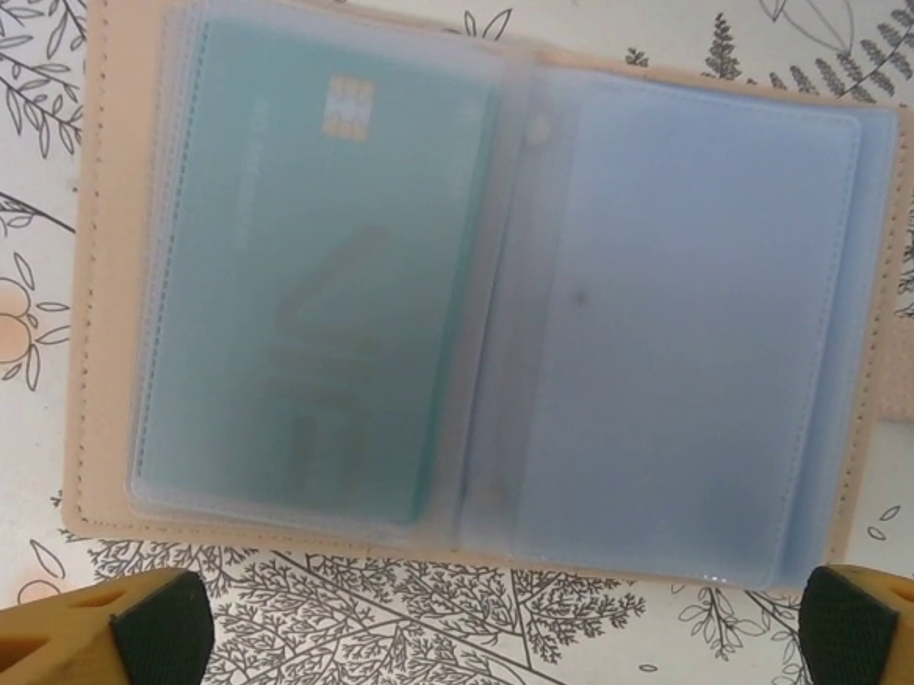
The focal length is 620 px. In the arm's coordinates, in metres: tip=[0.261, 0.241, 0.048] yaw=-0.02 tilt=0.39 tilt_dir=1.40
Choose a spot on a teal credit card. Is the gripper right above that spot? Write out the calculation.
Teal credit card: pixel (318, 249)
Where the gripper would land: (496, 531)
Gap right in the image ≈ -0.033 m
Gap up in the image ≈ 0.055 m
Image right, in the arm's axes = (cos(yaw), sin(yaw)) = (cos(-0.02), sin(-0.02)) = (1.000, -0.020)
Image up, in the arm's axes = (-sin(yaw), cos(yaw)) = (0.020, 1.000)
Move = gap right · image right + gap up · image up = -0.033 · (1.000, -0.020) + 0.055 · (0.020, 1.000) = (-0.032, 0.056) m
New position = tip + move = (0.261, 0.241) + (-0.032, 0.056) = (0.229, 0.297) m
Length of the move = √((-0.032)² + 0.056²) = 0.064 m
Lined up (within 0.02 m)? 0.064 ≥ 0.02, so no
